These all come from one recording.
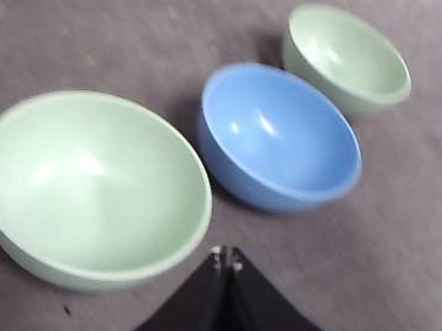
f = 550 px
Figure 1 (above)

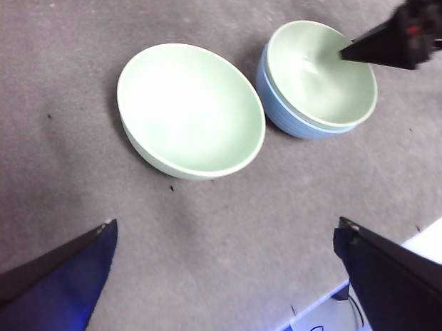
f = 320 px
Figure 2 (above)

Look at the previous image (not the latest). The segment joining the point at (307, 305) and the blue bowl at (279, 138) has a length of 0.155 m.
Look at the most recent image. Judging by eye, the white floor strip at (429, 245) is 0.435 m from the camera.
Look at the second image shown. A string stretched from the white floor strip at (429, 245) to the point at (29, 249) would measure 0.467 m.
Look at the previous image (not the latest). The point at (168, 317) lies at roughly 0.096 m from the camera.
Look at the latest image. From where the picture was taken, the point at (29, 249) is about 0.248 m away.
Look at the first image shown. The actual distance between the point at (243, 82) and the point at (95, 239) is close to 0.189 m.
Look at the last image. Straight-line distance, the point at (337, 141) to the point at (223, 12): 0.235 m.
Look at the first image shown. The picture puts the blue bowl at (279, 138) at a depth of 0.494 m.
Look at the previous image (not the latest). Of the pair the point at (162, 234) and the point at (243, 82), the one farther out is the point at (243, 82).
